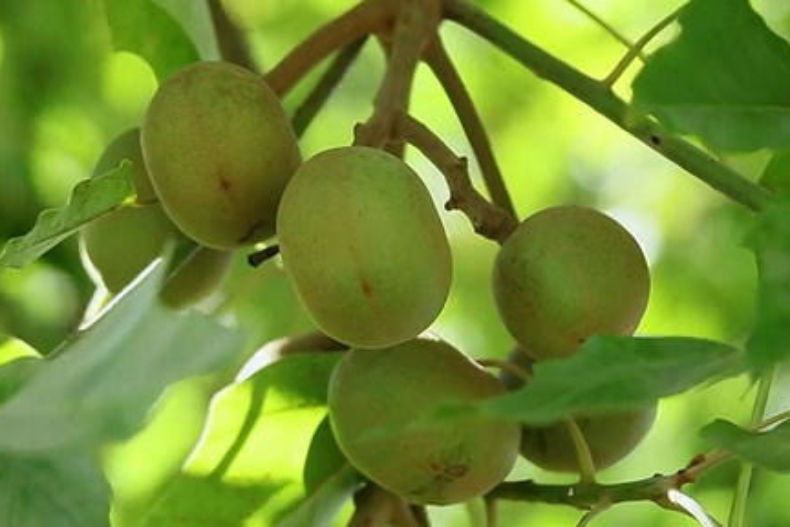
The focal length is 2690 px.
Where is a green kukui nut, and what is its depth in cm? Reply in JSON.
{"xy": [364, 247], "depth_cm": 70.9}
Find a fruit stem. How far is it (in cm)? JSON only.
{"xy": [469, 123], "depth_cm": 83.7}
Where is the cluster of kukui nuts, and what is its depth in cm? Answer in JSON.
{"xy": [368, 277], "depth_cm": 70.7}
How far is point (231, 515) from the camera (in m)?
0.792
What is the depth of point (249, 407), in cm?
79.0
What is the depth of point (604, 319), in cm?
74.2
